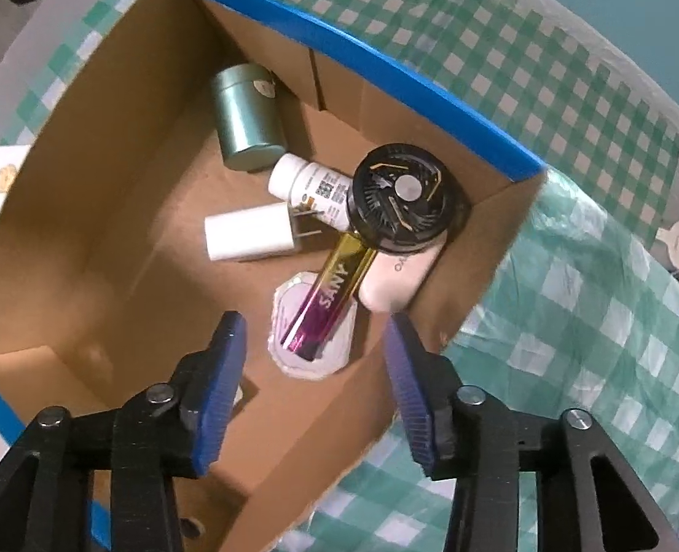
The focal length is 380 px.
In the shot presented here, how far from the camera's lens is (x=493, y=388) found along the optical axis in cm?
25.4

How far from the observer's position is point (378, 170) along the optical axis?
196mm

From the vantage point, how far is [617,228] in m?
0.245

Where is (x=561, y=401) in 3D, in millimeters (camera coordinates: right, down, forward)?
(176, 104, 253)

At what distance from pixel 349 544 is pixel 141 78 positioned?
38.2 cm

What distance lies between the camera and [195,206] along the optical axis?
0.839 ft

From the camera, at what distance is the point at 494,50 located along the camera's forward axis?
0.563 meters

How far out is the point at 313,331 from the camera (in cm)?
22.4

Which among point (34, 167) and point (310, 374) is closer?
point (34, 167)

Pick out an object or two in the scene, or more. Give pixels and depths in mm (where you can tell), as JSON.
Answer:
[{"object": "clear faceted case", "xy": [335, 353]}, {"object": "pale pink case", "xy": [395, 281], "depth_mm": 226}]

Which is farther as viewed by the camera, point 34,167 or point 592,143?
point 592,143

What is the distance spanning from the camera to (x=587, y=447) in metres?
0.061

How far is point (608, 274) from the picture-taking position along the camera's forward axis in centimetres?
24.8

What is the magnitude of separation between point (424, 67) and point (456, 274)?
1.712 ft

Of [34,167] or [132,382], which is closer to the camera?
[34,167]

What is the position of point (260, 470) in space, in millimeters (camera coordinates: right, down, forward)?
(-57, 151, 260)

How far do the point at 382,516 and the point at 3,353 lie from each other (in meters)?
0.327

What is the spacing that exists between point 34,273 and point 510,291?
339 millimetres
